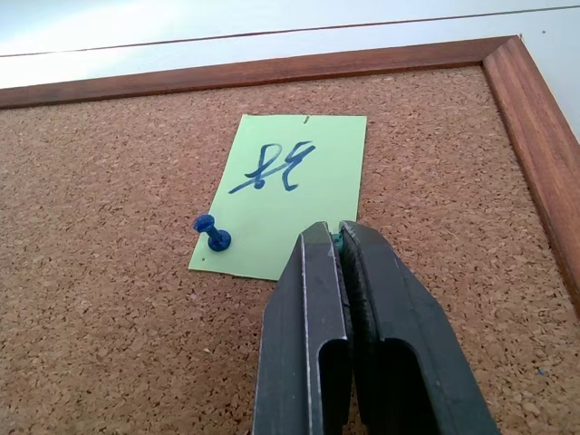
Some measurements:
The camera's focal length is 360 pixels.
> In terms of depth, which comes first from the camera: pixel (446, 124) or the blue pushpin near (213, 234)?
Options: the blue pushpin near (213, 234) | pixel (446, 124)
the blue pushpin near (213, 234)
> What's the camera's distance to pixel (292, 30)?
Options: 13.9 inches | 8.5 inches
8.5 inches
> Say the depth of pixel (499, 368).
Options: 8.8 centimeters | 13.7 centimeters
8.8 centimeters
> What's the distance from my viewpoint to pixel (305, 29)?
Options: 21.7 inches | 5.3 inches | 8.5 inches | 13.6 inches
8.5 inches
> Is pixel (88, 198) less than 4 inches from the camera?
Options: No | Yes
No
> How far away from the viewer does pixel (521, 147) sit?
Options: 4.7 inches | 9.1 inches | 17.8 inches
4.7 inches
